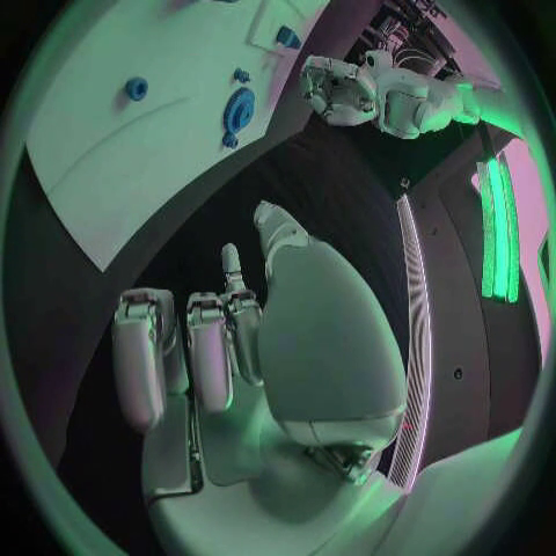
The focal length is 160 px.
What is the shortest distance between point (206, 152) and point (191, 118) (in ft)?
0.21

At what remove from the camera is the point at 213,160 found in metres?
0.22

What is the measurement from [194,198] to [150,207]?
0.363ft

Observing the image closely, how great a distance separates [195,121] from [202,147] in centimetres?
4.3

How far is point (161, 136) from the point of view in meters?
0.10

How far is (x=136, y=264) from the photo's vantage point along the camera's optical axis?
0.18 meters

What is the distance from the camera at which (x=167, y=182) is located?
15.4 cm

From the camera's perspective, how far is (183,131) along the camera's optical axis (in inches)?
4.98

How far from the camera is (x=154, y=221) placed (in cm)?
18.5

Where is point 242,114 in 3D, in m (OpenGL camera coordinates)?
(-0.044, 0.185, -0.171)

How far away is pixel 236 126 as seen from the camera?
0.19m

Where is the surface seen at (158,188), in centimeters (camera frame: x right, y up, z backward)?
(-13.9, 8.6, -14.4)

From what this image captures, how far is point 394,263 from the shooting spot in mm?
1520

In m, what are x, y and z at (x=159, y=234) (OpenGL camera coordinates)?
(-0.185, 0.056, -0.208)

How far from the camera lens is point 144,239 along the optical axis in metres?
0.18

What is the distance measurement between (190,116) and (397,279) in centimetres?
206.4

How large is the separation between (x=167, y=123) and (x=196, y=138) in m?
0.06
